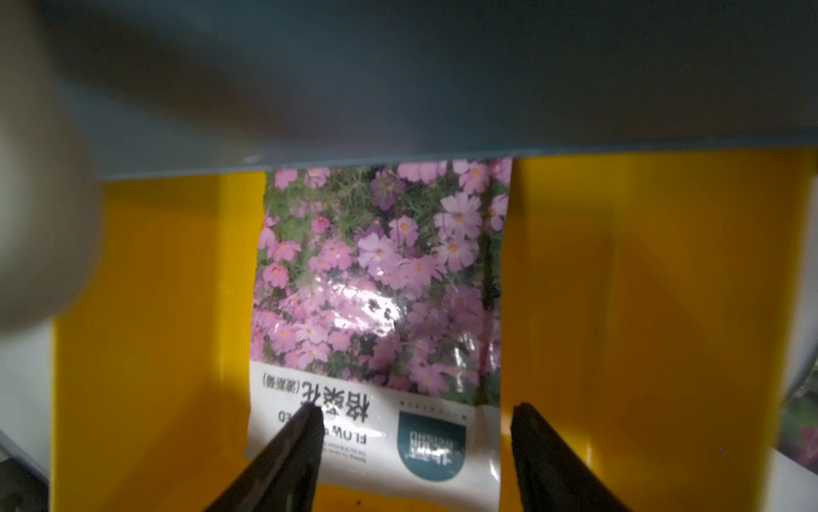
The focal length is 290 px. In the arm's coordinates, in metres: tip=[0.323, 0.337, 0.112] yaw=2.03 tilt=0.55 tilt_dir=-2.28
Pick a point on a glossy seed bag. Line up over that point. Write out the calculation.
Glossy seed bag: at (376, 340)
Going straight down, the gripper lands at: (420, 398)
Gap right in the image ~ -0.017 m
Gap up in the image ~ 0.020 m
Image right, in the arm's axes = (cos(yaw), sin(yaw)) = (cos(2.03), sin(2.03)) = (-0.443, 0.896)
Image up, in the arm's axes = (-sin(yaw), cos(yaw)) = (-0.896, -0.443)
Move = gap right * image right + gap up * image up = -0.017 * (-0.443, 0.896) + 0.020 * (-0.896, -0.443) = (-0.010, -0.024) m
New position = tip + move = (0.323, 0.337) + (-0.010, -0.024) = (0.313, 0.313) m
Distance to move = sqrt((-0.010)**2 + (-0.024)**2) = 0.026 m
Lined up before moving (within 0.02 m)? 0.026 >= 0.02, so no
